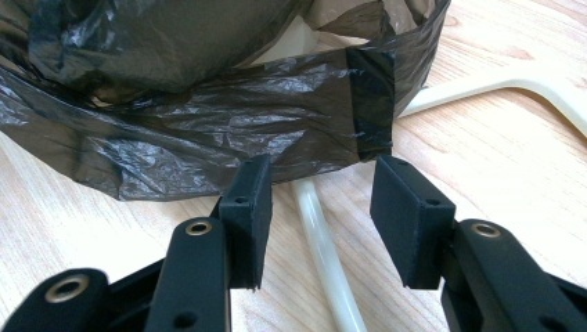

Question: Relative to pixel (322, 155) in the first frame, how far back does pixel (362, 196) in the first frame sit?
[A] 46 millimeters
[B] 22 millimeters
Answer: A

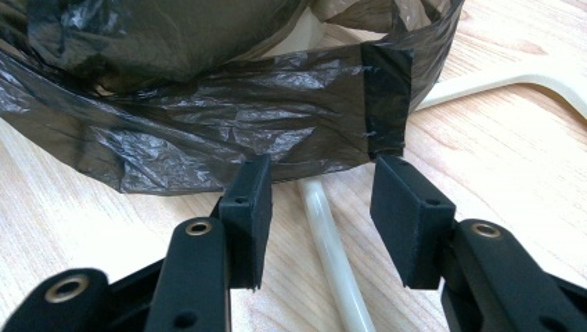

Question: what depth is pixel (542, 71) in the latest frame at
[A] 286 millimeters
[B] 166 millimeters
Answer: B

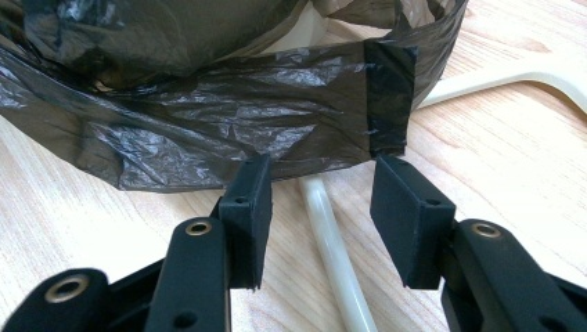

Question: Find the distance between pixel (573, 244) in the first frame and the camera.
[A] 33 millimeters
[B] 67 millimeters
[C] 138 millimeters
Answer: C

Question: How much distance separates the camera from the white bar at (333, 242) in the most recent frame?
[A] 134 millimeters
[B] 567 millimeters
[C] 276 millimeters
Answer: A

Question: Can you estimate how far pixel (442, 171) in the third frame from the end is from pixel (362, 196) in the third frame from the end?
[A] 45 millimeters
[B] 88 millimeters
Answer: A

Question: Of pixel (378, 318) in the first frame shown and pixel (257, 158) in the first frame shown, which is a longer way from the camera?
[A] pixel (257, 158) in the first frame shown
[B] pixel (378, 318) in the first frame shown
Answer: B

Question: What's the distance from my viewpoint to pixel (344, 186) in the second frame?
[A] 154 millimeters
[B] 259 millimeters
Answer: A

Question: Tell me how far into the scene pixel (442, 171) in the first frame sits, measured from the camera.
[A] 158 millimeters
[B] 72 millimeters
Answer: A

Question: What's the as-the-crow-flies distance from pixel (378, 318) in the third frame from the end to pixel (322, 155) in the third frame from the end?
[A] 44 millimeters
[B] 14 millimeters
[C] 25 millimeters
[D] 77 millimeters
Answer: D

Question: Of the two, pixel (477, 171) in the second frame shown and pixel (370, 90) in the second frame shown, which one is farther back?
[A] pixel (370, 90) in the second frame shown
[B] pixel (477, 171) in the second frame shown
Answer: B

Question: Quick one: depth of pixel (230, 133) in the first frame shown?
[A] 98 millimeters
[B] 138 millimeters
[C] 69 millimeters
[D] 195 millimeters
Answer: A

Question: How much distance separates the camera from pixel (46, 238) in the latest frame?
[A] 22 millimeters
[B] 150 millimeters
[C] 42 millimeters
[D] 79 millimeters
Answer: B

